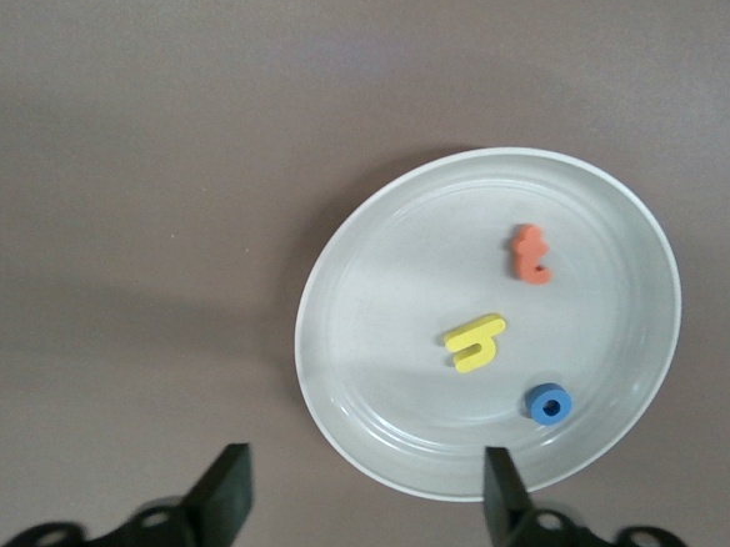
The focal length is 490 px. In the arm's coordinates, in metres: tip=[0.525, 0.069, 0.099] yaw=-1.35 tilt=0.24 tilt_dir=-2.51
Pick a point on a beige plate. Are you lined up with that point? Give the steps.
Beige plate: pixel (364, 401)
Where the gripper would land: (362, 341)
Gap right in the image ≈ 0.000 m
Gap up in the image ≈ -0.038 m
Image right, in the arm's axes = (cos(yaw), sin(yaw)) = (cos(-1.35), sin(-1.35)) = (0.219, -0.976)
Image up, in the arm's axes = (-sin(yaw), cos(yaw)) = (0.976, 0.219)
Move = gap right × image right + gap up × image up = 0.000 × (0.219, -0.976) + (-0.038) × (0.976, 0.219) = (-0.037, -0.008) m
Target = tip + move = (0.525, 0.069) + (-0.037, -0.008) = (0.488, 0.061) m
Length of the move = √((-0.037)² + (-0.008)²) = 0.038 m
Lined up (within 0.02 m)? 0.038 ≥ 0.02, so no
